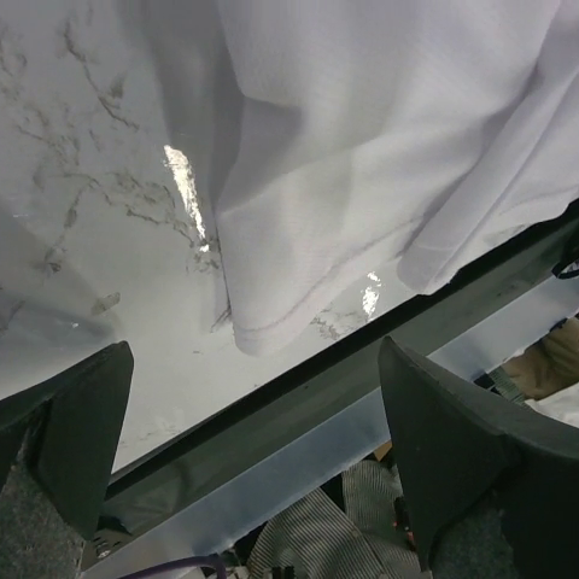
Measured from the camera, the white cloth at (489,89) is 13.4 centimeters away.
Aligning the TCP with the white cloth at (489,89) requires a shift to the right.
